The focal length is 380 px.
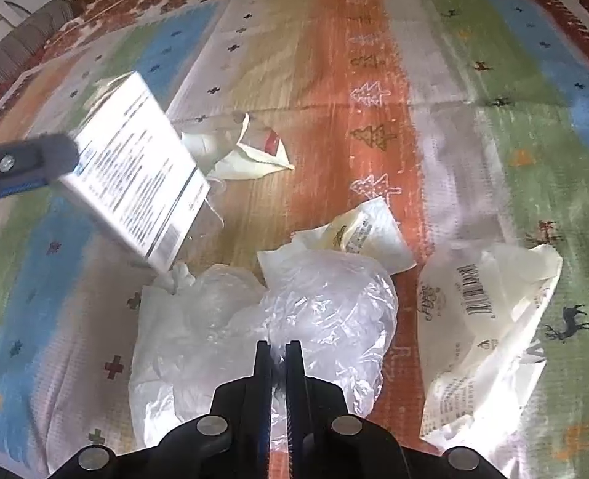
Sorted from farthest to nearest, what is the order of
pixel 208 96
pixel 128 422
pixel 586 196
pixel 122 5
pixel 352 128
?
pixel 122 5 > pixel 208 96 > pixel 352 128 > pixel 586 196 > pixel 128 422

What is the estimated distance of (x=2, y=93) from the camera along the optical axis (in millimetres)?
779

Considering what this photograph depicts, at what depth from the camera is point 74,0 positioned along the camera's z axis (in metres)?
0.931

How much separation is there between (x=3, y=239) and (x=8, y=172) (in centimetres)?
39.8

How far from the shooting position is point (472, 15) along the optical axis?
46.8cm

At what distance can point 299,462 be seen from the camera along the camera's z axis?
7.0 centimetres

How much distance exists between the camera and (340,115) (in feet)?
1.219

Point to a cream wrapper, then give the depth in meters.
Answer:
(359, 233), 0.254 meters

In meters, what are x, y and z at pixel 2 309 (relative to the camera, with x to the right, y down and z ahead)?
(-0.325, 0.073, 0.324)

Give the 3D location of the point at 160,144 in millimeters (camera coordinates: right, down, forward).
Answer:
(-73, -53, 197)

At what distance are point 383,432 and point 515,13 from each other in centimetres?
67.1

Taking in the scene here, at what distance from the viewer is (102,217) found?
6.57 inches

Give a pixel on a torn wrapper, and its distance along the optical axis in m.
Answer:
[242,152], 0.310 m

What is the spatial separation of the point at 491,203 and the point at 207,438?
0.288 meters

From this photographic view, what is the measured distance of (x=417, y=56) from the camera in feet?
1.365

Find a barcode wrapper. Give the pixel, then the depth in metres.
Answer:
[482, 328], 0.187 metres

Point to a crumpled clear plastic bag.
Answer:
(328, 316)

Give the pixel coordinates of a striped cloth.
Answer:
[587,217]

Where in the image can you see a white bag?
[181,340]

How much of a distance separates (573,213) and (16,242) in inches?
23.42

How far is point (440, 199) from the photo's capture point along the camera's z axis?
295 millimetres

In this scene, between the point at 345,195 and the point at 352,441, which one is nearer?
the point at 352,441

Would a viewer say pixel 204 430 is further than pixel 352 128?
No
